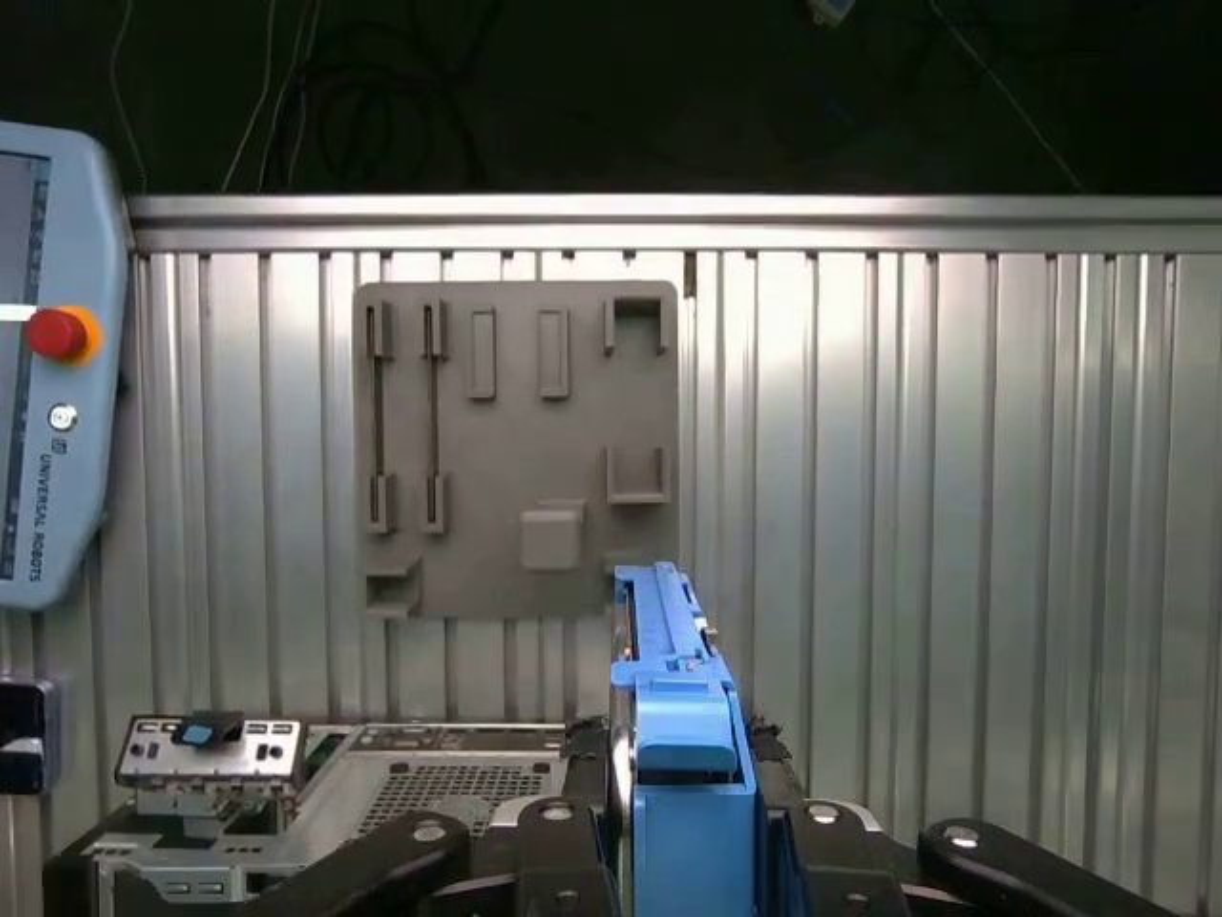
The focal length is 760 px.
(1) How about the grey holder plate at (516, 449), does it exceed 91 mm across? Return a boolean.
Solution: true
(2) Compute the norm of the vector from the disk at (667, 698) to the teach pendant at (48, 363).
Solution: around 483 mm
(3) nearer the camera? the grey holder plate at (516, 449) or the disk at (667, 698)
Solution: the disk
(4) Report the depth value at the teach pendant at (48, 363).
Solution: around 454 mm
